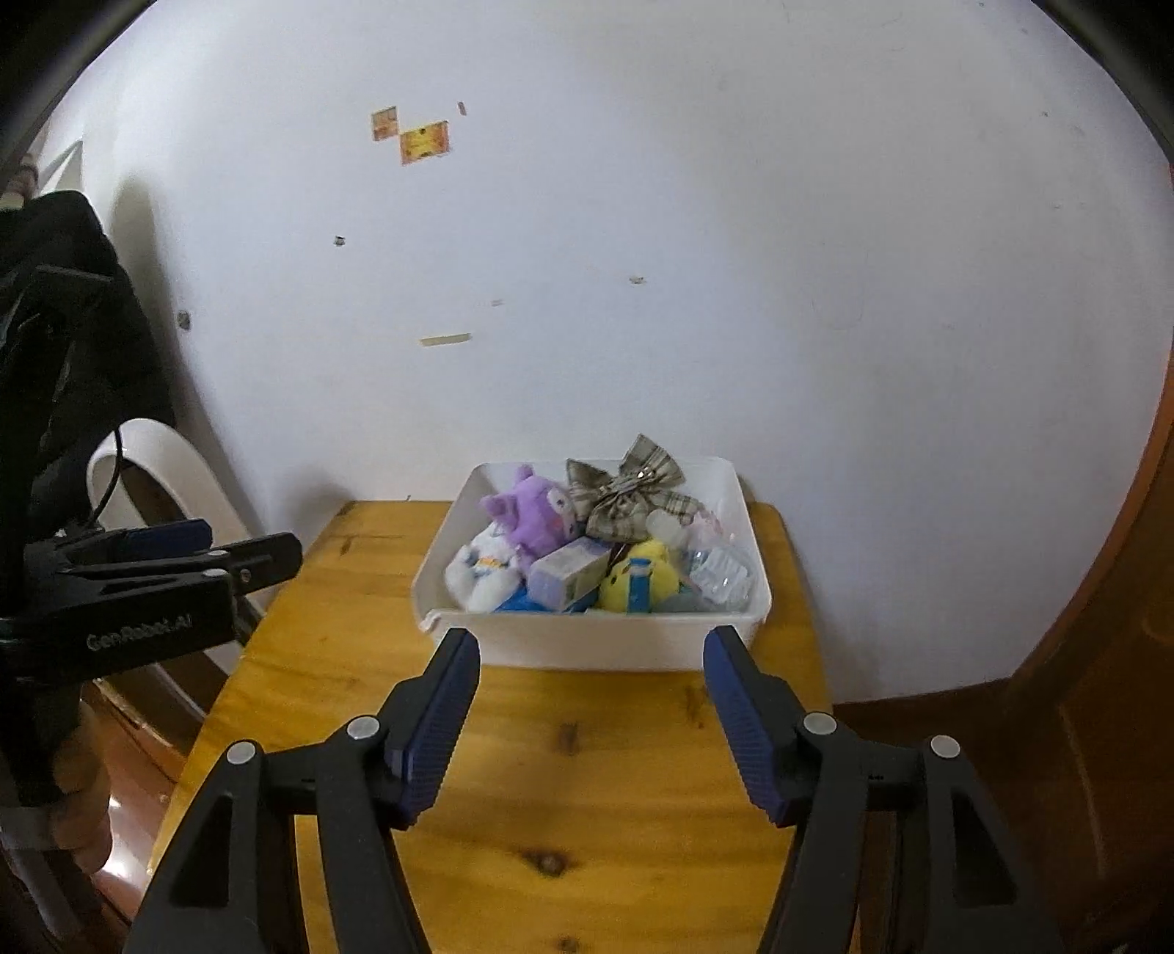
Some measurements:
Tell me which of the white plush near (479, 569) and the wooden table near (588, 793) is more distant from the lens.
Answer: the white plush
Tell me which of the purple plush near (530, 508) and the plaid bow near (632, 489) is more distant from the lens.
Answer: the plaid bow
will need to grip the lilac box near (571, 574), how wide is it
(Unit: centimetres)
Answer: 5.1 centimetres
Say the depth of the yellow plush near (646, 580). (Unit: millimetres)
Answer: 406 millimetres
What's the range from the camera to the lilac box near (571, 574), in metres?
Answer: 0.397 metres
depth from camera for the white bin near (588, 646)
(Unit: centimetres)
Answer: 38.9 centimetres
